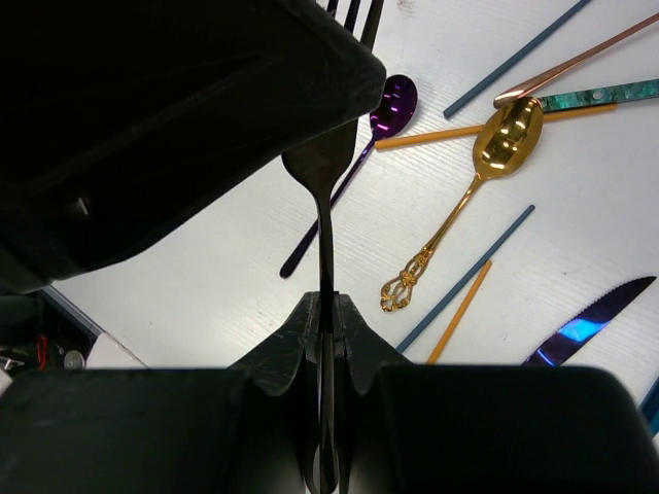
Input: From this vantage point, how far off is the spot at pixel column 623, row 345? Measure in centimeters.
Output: 29.6 cm
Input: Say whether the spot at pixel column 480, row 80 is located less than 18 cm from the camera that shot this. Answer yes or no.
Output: No
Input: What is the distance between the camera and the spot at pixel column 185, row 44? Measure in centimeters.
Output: 6.6 cm
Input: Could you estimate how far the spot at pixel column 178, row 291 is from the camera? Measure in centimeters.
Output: 42.1 cm
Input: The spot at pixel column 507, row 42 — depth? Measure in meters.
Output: 0.334 m
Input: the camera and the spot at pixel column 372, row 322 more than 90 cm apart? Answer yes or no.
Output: No
